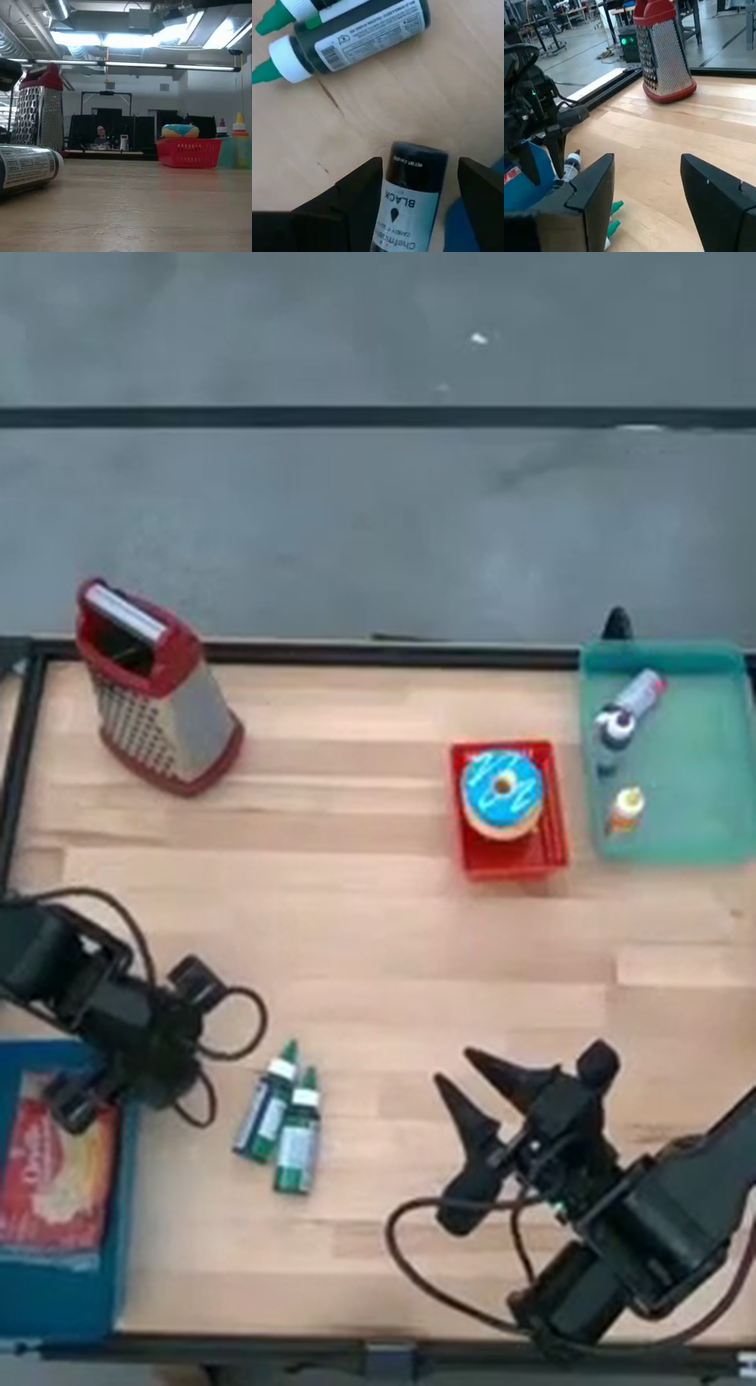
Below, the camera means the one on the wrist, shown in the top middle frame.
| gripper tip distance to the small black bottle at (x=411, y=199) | 0.7in. |
